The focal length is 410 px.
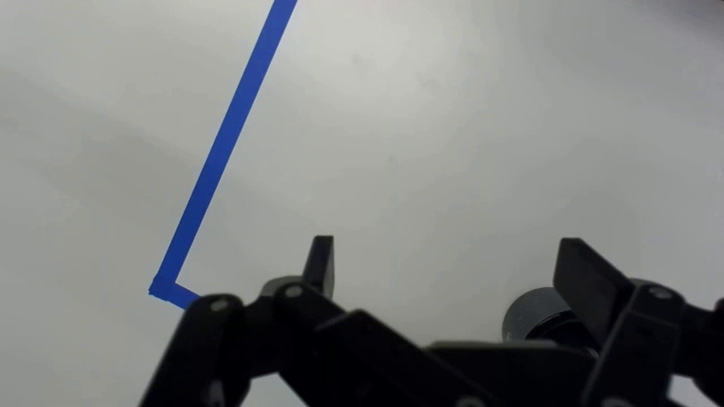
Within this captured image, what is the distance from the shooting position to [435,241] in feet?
1.425

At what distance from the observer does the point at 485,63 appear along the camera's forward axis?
16.39 inches

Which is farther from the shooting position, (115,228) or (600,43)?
(115,228)

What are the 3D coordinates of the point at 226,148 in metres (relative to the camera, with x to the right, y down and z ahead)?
(-0.153, -0.063, 0.459)

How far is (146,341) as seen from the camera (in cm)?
48.7

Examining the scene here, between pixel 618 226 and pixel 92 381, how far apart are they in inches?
24.27

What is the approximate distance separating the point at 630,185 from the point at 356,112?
281mm

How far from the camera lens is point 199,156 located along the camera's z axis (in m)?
0.464

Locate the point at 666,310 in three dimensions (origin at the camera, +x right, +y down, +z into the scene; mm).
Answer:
(77, 27, 107)

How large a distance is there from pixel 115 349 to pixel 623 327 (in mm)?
553

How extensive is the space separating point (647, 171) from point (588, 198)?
0.059m

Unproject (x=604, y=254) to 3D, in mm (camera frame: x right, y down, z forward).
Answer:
(238, 49, 412)

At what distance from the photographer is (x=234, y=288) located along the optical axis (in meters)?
0.467

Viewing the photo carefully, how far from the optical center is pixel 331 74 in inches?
17.25

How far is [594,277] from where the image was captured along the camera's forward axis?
0.432ft

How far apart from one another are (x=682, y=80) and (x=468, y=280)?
27.8 centimetres

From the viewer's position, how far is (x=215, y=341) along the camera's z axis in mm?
94

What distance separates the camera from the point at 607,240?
0.411m

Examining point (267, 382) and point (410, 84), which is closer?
point (410, 84)

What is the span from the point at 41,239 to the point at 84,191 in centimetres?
8.3

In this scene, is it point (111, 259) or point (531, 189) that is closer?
point (531, 189)
